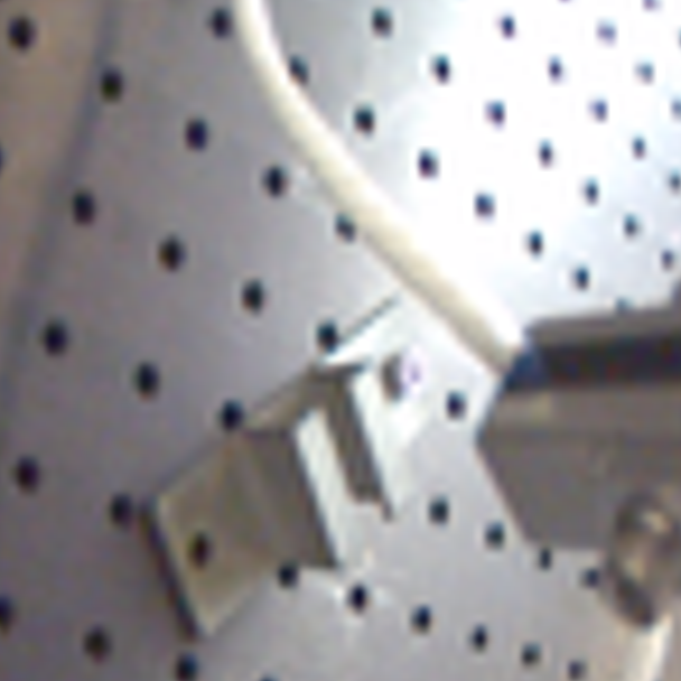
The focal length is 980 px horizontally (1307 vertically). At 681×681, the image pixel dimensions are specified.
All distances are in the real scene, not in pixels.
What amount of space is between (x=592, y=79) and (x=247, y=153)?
0.498ft

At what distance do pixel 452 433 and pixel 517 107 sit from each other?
0.088m

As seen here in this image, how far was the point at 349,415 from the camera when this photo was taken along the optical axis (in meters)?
0.246

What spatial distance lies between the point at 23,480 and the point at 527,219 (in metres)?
0.176

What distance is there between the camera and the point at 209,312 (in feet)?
0.817

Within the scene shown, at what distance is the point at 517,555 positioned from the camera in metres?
0.313

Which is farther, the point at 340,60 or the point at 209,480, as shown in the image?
the point at 340,60

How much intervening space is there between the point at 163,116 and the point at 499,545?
0.489 feet

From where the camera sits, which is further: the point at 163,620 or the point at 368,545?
the point at 368,545

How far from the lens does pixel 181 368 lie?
243 mm

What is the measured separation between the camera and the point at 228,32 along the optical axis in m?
0.259

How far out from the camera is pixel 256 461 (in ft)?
0.811

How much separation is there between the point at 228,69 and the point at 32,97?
55 millimetres

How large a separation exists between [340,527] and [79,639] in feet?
0.217

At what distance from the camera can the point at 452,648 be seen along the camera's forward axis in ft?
0.964

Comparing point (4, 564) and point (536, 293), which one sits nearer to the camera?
point (4, 564)

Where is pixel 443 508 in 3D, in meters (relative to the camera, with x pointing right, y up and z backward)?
(0.031, -0.038, -0.298)

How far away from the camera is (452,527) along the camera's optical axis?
0.971ft

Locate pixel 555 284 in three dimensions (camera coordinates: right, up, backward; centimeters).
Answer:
(7.3, 1.5, -33.0)

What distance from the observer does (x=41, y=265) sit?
0.729ft

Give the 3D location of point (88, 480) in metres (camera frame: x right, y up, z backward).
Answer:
(-0.060, -0.025, -0.227)

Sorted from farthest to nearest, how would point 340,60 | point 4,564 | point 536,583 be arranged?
point 536,583 > point 340,60 > point 4,564

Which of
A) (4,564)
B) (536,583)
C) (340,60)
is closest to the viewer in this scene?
(4,564)
